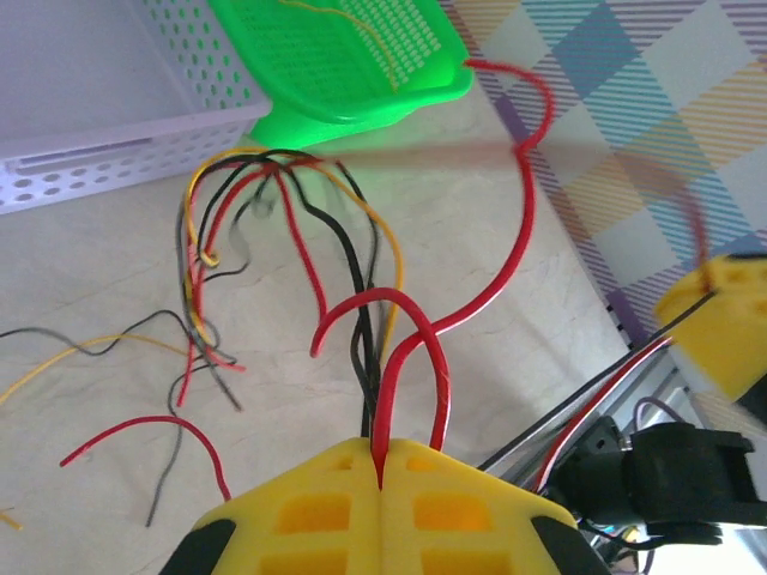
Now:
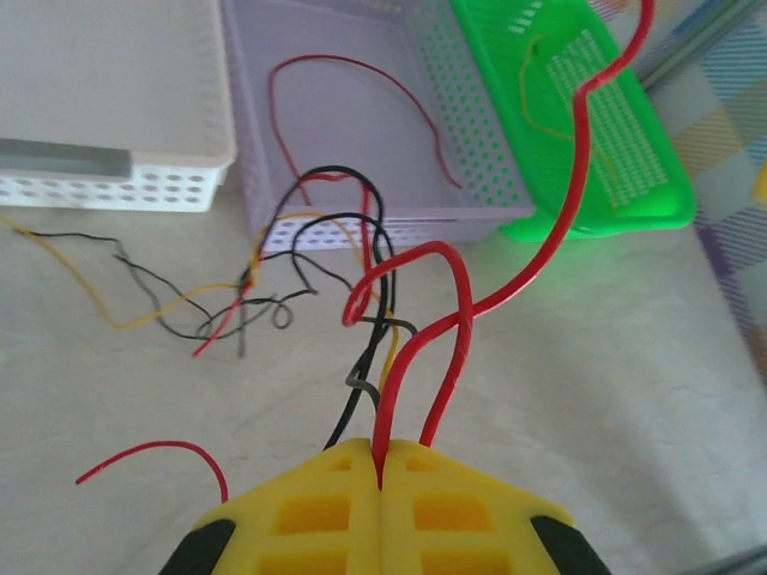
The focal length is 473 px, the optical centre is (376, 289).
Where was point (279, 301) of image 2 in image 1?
out of view
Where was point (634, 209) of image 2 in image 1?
[415, 85]
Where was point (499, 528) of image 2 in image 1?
on the gripper
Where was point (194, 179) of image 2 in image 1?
out of view
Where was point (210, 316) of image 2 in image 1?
out of view
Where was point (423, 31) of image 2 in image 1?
out of view
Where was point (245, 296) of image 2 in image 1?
out of view
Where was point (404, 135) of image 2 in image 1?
[86, 33]
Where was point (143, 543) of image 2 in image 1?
out of view
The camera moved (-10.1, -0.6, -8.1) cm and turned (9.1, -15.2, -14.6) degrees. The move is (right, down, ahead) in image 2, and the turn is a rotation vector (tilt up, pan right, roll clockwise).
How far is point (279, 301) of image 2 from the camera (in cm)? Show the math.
Same point in image 1: out of view, so can't triangulate
Depth by eye ≈ 37.9 cm
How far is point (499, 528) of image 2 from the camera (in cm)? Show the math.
Same point in image 1: it moves with the camera, so can't triangulate
Depth by eye ≈ 6.1 cm
